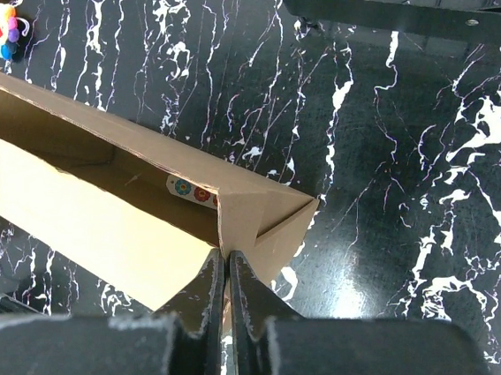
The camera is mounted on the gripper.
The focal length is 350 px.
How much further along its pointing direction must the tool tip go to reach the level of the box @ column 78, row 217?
53 mm

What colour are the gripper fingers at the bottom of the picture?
The gripper fingers are black.

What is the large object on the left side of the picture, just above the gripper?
An open cardboard box

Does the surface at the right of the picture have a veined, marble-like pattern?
Yes, it does

